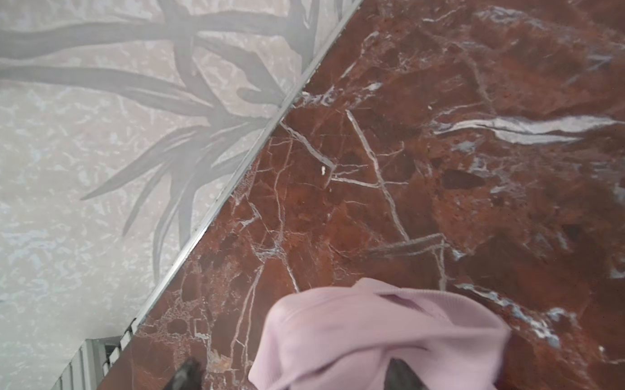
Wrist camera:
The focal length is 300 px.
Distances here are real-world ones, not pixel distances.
How far is the spot at (378, 8) located from the spot at (533, 137)? -> ~21.1 cm
depth of the spot at (145, 321) -> ~38.1 cm
Give the 3D distance separating the spot at (247, 357) and the spot at (10, 102). -> ~32.1 cm
The spot at (138, 213) from the spot at (49, 52), distance? -> ~19.8 cm
